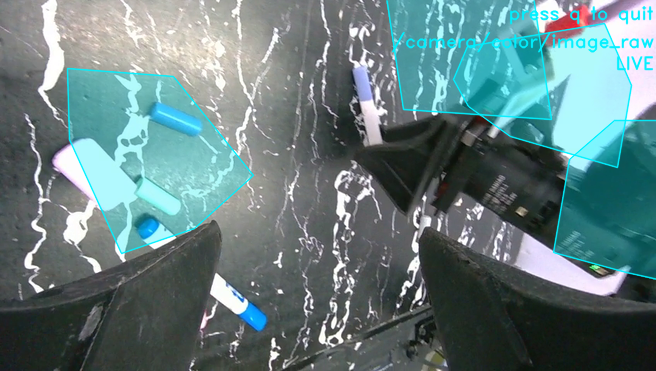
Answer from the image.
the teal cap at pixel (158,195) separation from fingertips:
13.0 cm
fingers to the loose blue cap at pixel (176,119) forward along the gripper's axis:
9.1 cm
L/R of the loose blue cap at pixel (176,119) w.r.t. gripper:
left
